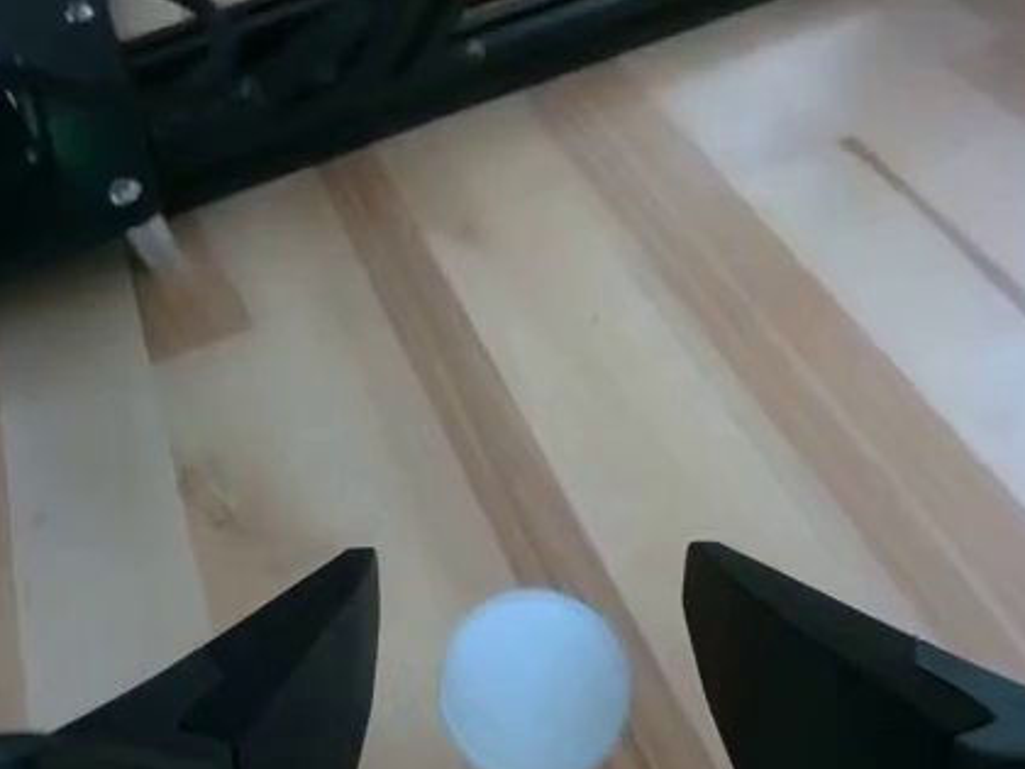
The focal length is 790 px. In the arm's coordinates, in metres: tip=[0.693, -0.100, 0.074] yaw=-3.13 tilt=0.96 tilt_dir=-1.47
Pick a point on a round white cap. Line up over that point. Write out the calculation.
Round white cap: pixel (535, 699)
Going straight down, the gripper lands at: (528, 591)
Error right in the picture ≈ 0.000 m
Error up in the picture ≈ -0.015 m
Picture right, in the arm's axes = (cos(yaw), sin(yaw)) = (cos(-3.13), sin(-3.13)) = (-1.000, -0.012)
Picture up, in the arm's axes = (-sin(yaw), cos(yaw)) = (0.012, -1.000)
Move = error right × picture right + error up × picture up = 0.000 × (-1.000, -0.012) + (-0.015) × (0.012, -1.000) = (0.000, 0.015) m
New position = tip + move = (0.693, -0.100) + (0.000, 0.015) = (0.693, -0.085) m
Length of the move = √(0.000² + 0.015²) = 0.015 m
Lined up to begin with (within 0.02 m)? 0.015 < 0.02, so yes
